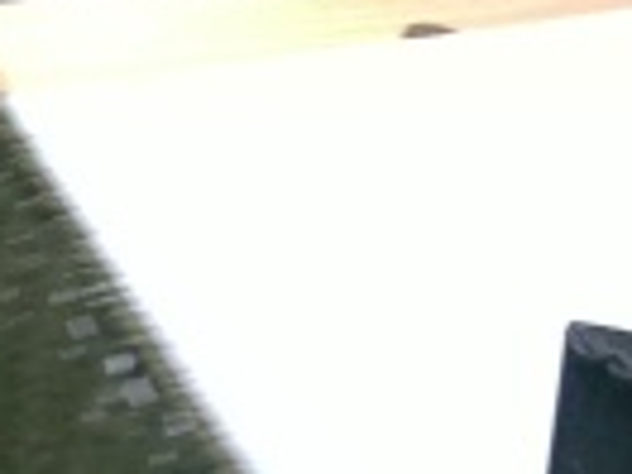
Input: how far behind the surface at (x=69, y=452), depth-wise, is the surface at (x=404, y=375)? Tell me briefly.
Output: About 6.1 inches.
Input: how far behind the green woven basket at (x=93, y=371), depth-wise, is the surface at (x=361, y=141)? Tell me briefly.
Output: About 10.9 inches.
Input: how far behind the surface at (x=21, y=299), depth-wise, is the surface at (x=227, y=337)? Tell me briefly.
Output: About 5.2 inches.
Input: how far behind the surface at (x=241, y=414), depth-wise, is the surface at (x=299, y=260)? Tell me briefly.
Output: About 2.7 inches.
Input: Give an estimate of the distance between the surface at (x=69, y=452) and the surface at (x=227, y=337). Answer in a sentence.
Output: It comes to 5.6 inches.
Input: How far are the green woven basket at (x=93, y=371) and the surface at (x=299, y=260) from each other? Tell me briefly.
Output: Best guess: 8.1 inches.
